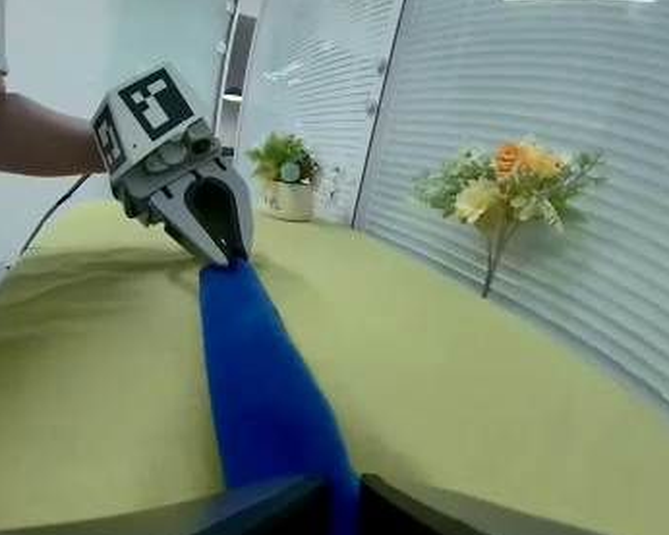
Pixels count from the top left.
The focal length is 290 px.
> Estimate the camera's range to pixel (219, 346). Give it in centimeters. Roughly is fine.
~16 centimeters
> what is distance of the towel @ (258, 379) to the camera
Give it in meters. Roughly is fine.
~0.14 meters
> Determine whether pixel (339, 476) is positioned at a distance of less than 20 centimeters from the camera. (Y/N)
Y
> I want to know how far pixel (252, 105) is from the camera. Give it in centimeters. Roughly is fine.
~133 centimeters
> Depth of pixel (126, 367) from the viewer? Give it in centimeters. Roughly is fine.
~15 centimeters
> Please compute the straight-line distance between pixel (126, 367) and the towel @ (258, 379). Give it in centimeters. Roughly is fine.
~9 centimeters
